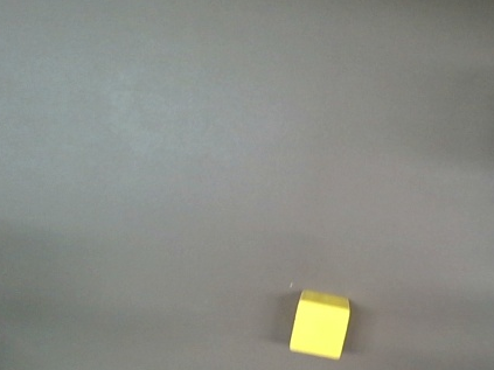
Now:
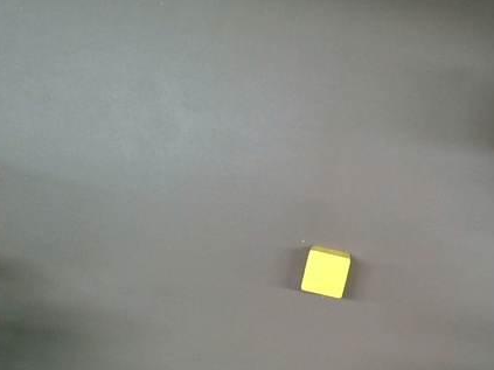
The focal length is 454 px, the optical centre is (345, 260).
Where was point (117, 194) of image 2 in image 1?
[60, 233]
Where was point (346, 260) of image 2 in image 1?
[344, 312]
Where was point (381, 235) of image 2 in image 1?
[385, 274]
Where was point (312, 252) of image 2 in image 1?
[303, 302]
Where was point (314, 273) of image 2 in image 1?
[306, 329]
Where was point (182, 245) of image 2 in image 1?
[144, 293]
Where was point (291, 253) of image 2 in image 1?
[277, 300]
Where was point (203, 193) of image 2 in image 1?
[167, 229]
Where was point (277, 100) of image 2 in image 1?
[253, 114]
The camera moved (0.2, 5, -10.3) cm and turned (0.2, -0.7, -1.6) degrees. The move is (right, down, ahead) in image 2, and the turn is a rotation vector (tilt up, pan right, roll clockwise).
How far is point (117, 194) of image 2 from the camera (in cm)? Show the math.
Match in image 1: (60, 233)
Lens distortion: small
With the camera's turn undone = (60, 233) rotated by (-0.2, 0.7, 1.6) degrees = (69, 227)
Disparity in x = 69 - 117 = -48 px
Pixels from centre = 69 - 345 = -276 px
Depth = (focal length * move right - pixels from centre * move ahead) / disparity = (454 * 0.2 - (-276) * (-10.3)) / (-48) = (90.8 - 2842.8) / (-48) = -2752 / (-48) = 57.3 cm
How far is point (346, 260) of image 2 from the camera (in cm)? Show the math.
Match in image 1: (344, 312)
Lens distortion: small
With the camera's turn undone = (344, 312) rotated by (-0.2, 0.7, 1.6) degrees = (348, 314)
Disparity in y = 314 - 260 = 54 px
Pixels from centre = 314 - 260 = 54 px
Depth = (focal length * move down - pixels from centre * move ahead) / disparity = (454 * 5 - 54 * (-10.3)) / 54 = (2270 - (-556.2)) / 54 = 2826.2 / 54 = 52.3 cm
